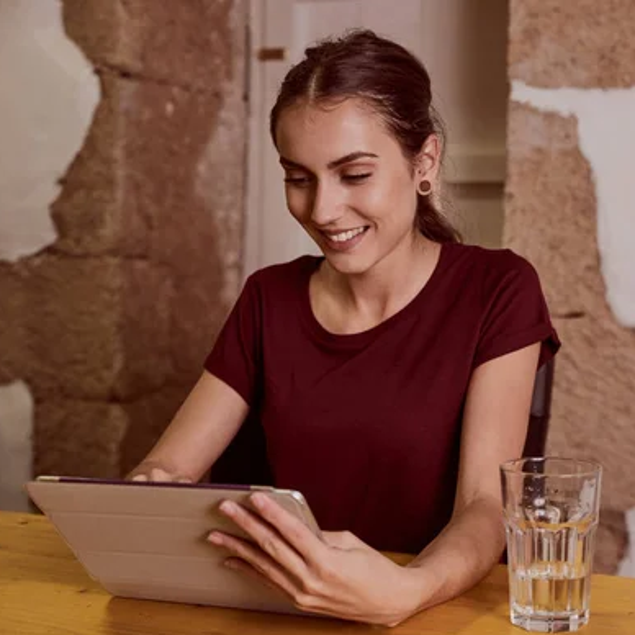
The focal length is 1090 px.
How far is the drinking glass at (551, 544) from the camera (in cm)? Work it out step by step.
Endpoints: (551, 456), (551, 632)
Physical span ~ 15.7 cm
Apparent span = 632 - 456 = 176 px
Distance from the camera = focal length * physical span / apparent span = 1090 * 15.7 / 176 = 97.2 cm
